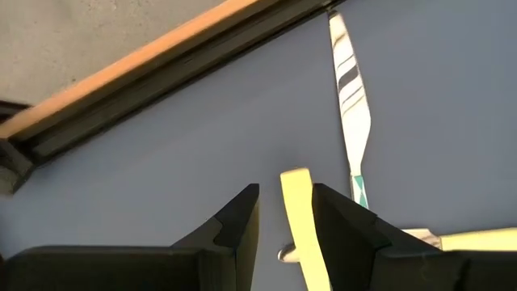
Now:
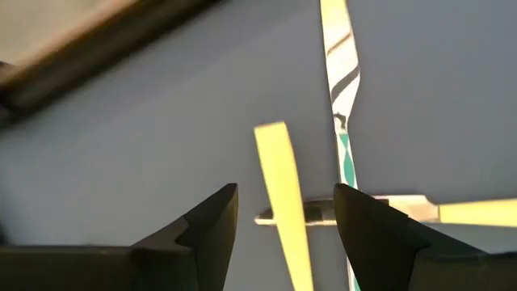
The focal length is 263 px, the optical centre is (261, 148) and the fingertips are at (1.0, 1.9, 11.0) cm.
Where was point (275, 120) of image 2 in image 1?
[298, 168]
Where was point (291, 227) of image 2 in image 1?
[310, 257]
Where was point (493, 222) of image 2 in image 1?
[486, 250]
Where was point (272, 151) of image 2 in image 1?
[297, 194]
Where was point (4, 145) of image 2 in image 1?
[18, 193]
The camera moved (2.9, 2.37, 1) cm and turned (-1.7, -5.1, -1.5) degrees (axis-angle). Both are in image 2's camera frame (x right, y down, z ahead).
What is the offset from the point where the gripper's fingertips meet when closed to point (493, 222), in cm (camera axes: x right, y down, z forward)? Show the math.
Same point in image 1: (486, 250)
Lens distortion: small
Corrected for the turn = (486, 250) rotated by (1.7, 5.1, 1.5) degrees = (524, 256)
Disparity in y = 256 − 222 = 34 px
Pixels from centre = 256 − 148 = 108 px
Depth = (focal length × move down − pixels from centre × move ahead) / disparity = (263 × 2.37 − 108 × 1) / 34 = (623.31 − 108) / 34 = 515.31 / 34 = 15.2 cm
Right of the camera ≈ 13.6 cm
Down from the camera ≈ 4.3 cm
From the fingertips = (right, down, depth) − fingertips = (13.6, 4.3, 15.2) − (1.0, 1.9, 11.0) = (12.6, 2.4, 4.2) cm
If I closed now, would that point be between the fingertips? no
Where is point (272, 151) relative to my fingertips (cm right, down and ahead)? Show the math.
Same point in image 1: (297, 194)
Lens distortion: small
Corrected for the turn = (297, 194) rotated by (1.7, 5.1, 1.5) degrees = (320, 188)
Disparity in x = 320 − 272 = 48 px
Pixels from centre = 320 − 261 = 59 px
Depth = (focal length × move right − pixels from centre × move ahead) / disparity = (263 × 2.9 − 59 × 1) / 48 = (762.7 − 59) / 48 = 703.7 / 48 = 14.7 cm
Right of the camera = (x − centre x) × depth / focal length = (272 − 261) × 14.7 / 263 = 0.6 cm
Down from the camera = (y − centre y) × depth / focal length = (151 − 148) × 14.7 / 263 = 0.2 cm
From the fingertips = (right, down, depth) − fingertips = (0.6, 0.2, 14.7) − (1.0, 1.9, 11.0) = (-0.4, -1.7, 3.7) cm
If I closed now, would that point be between the fingertips? no
